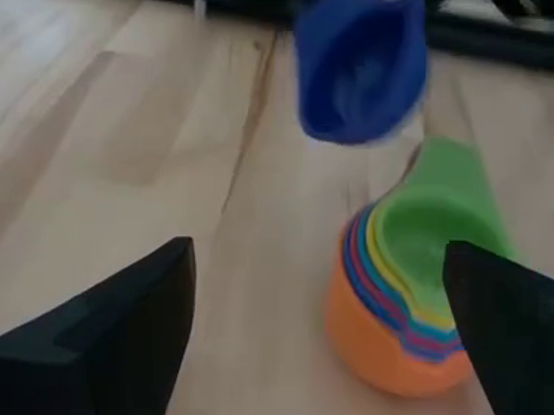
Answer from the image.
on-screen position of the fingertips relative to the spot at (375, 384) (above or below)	Above.
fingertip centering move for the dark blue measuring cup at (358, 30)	0.014 m to the right, 0.049 m up.
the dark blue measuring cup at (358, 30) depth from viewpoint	0.167 m.
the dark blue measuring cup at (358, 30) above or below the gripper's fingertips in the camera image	Above.
